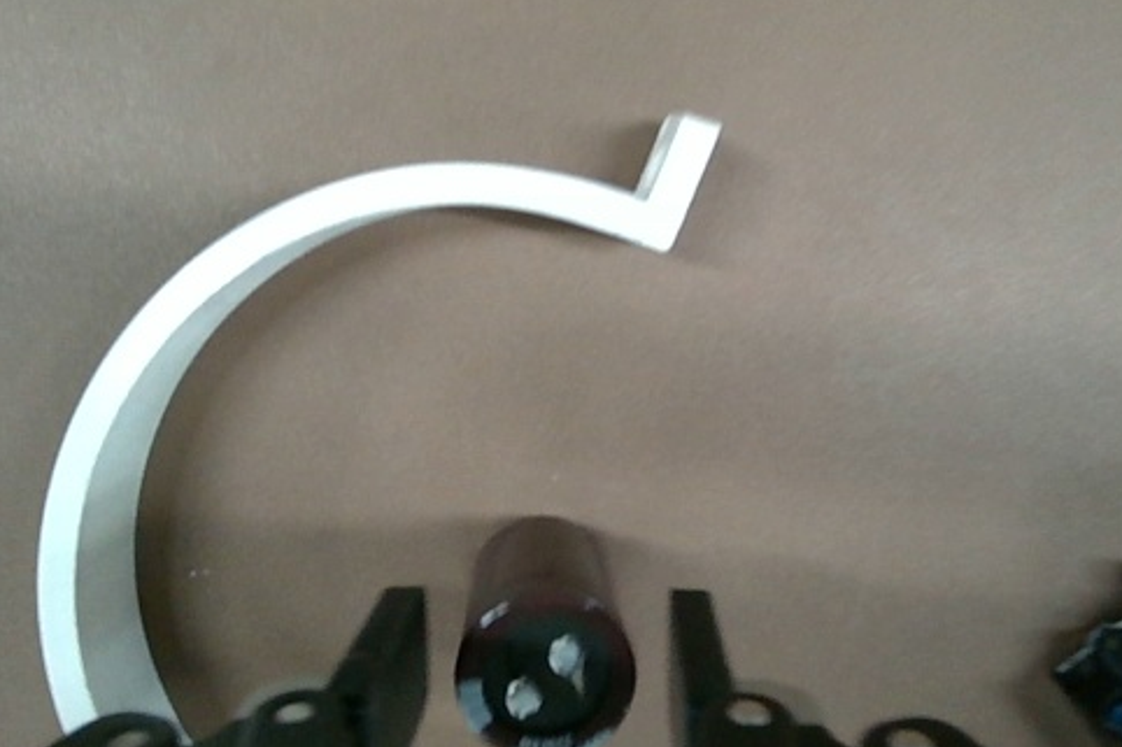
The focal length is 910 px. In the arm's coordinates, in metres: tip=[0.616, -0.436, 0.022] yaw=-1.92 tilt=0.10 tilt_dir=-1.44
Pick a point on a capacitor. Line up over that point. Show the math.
Capacitor: pixel (543, 671)
Where the gripper would land: (544, 672)
Offset right in the image ≈ 0.000 m
Offset up in the image ≈ 0.009 m
Image right, in the arm's axes = (cos(yaw), sin(yaw)) = (cos(-1.92), sin(-1.92)) = (-0.342, -0.940)
Image up, in the arm's axes = (-sin(yaw), cos(yaw)) = (0.940, -0.342)
Move = offset right × image right + offset up × image up = 0.000 × (-0.342, -0.940) + 0.009 × (0.940, -0.342) = (0.008, -0.003) m
New position = tip + move = (0.616, -0.436) + (0.008, -0.003) = (0.624, -0.439) m
Length of the move = √(0.008² + (-0.003)²) = 0.009 m
Lined up before moving (within 0.02 m)? 0.009 < 0.02, so yes
